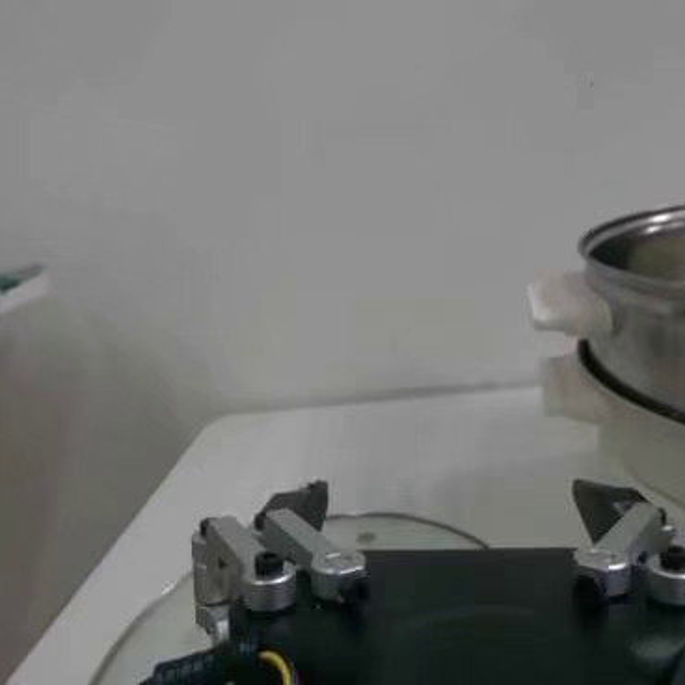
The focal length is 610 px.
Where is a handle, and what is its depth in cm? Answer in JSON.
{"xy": [570, 309], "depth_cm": 35.5}
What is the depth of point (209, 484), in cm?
59.8
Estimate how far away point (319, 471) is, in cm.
59.9
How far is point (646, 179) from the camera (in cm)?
64.4
